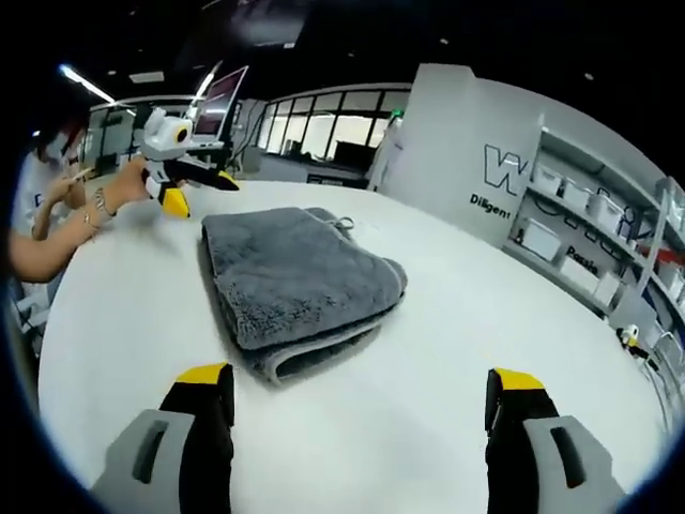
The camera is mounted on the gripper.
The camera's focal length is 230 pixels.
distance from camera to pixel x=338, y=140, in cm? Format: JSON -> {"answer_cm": 399.7}
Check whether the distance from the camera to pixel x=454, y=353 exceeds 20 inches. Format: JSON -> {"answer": false}
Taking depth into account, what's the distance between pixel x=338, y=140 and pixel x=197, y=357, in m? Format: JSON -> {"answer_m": 4.636}
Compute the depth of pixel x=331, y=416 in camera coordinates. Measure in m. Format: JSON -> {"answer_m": 0.123}
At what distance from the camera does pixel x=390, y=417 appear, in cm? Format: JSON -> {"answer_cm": 13.0}
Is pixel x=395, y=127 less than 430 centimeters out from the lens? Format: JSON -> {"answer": true}
